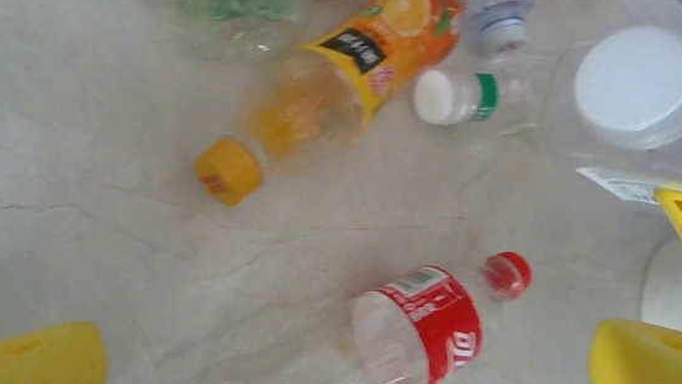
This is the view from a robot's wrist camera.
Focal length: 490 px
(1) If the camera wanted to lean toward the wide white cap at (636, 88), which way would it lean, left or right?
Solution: right
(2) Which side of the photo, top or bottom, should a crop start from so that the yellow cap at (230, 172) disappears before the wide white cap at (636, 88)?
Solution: bottom
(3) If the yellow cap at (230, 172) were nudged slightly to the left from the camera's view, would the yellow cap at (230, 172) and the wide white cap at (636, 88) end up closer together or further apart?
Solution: further apart
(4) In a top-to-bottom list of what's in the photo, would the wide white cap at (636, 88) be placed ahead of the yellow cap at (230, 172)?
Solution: yes
